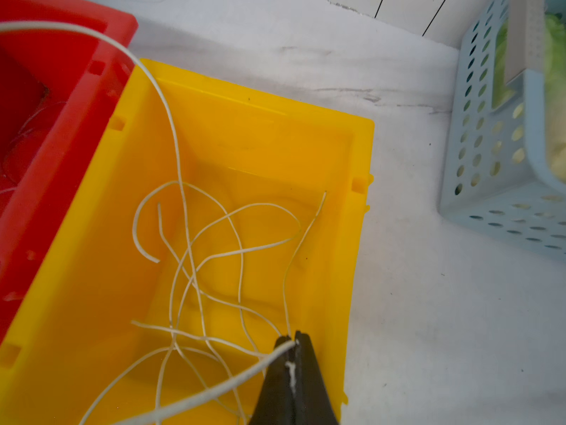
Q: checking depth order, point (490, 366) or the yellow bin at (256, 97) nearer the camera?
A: The yellow bin at (256, 97).
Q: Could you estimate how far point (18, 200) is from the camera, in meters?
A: ~0.10 meters.
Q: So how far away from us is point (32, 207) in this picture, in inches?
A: ~4 inches.
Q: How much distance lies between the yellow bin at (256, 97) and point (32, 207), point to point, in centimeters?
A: ~10 centimeters.
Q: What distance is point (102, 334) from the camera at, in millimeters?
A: ~124 millimeters.
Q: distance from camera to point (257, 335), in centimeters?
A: ~16 centimeters.
